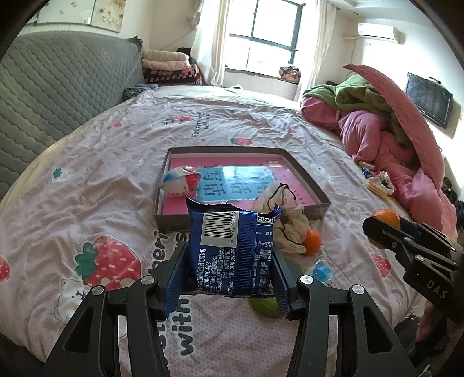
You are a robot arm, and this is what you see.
[request] In 'the blue snack packet at (232,249) is ___ the camera than the wrapped egg at (181,181)', which phrase, closer to or farther from, would make the sentence right?
[reply] closer to
[request] In a camera coordinate system whose z axis points into the scene, would the blue snack packet at (232,249) sit at a higher z than the wrapped egg at (181,181)?
[reply] no
